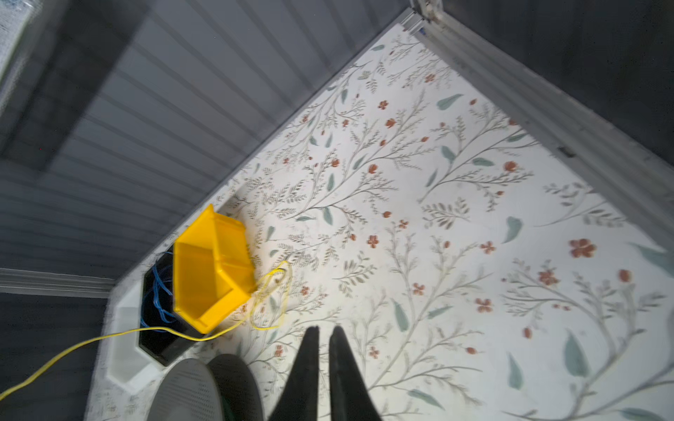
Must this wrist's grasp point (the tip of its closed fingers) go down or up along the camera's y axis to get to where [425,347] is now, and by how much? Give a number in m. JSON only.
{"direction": "down", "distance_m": 0.091}

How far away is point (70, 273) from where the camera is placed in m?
0.75

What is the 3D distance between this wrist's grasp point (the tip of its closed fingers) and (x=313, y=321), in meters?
0.26

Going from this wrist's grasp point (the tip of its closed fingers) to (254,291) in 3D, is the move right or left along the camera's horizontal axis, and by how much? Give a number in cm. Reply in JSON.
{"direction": "left", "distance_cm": 12.4}

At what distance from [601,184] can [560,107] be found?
0.12 meters

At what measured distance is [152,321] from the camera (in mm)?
467

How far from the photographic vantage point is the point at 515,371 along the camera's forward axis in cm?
20.7

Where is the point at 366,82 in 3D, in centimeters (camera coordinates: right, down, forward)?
(7.5, -20.8, 42.7)

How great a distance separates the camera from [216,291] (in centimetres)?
47.2

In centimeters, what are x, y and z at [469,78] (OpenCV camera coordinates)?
(19.6, -16.2, 32.0)

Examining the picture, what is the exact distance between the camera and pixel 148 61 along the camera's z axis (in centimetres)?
40.2

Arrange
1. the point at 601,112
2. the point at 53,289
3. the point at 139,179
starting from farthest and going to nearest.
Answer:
the point at 53,289 → the point at 139,179 → the point at 601,112

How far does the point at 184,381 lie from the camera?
348 millimetres

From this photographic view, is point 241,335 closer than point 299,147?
Yes

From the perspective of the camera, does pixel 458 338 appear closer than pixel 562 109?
Yes

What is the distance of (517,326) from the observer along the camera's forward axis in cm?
21.5

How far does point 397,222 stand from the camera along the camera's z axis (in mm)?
312

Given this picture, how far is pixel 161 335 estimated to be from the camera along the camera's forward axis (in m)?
0.46

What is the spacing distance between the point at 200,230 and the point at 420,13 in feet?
1.88

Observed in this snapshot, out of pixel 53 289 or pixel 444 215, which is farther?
pixel 53 289

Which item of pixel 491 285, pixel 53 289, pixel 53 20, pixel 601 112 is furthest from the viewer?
pixel 53 289

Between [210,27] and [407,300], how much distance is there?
491 mm

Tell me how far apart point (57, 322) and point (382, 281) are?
3.242 feet

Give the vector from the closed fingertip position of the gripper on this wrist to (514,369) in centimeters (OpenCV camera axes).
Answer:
(16.8, 8.5, 11.3)

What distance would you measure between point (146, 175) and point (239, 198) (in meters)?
0.24

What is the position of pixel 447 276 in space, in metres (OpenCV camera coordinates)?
(0.135, 0.074, 0.259)

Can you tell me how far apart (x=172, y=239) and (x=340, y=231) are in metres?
0.55
